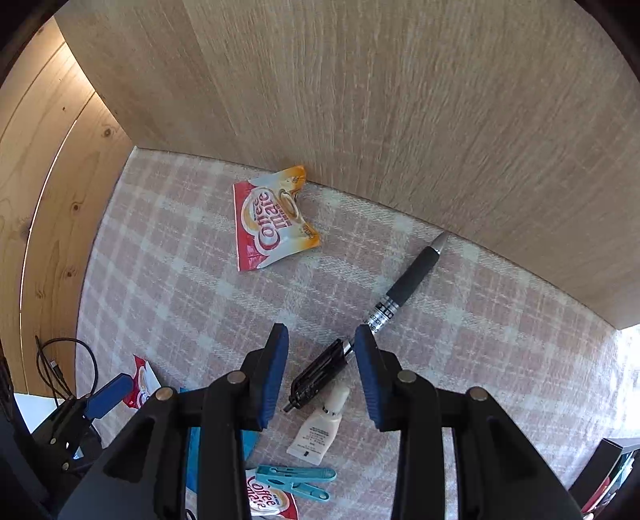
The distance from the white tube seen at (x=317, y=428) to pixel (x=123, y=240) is 224 mm.
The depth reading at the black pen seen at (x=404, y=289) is 132 mm.
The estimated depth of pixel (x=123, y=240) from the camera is 173 mm.
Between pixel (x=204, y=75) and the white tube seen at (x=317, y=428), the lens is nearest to pixel (x=204, y=75).
